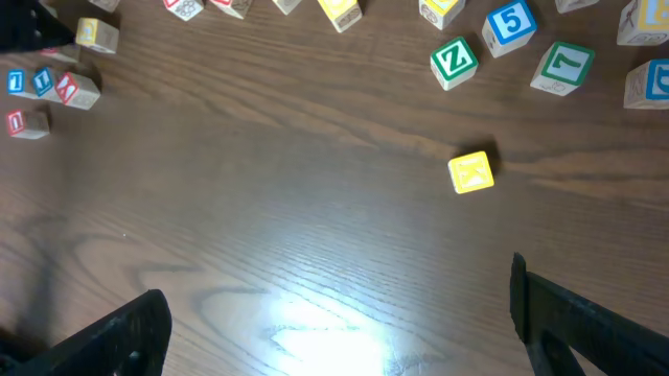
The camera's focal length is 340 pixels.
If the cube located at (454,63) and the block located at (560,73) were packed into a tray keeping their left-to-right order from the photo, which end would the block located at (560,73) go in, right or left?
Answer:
Right
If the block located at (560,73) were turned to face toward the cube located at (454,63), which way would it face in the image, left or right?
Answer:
Left
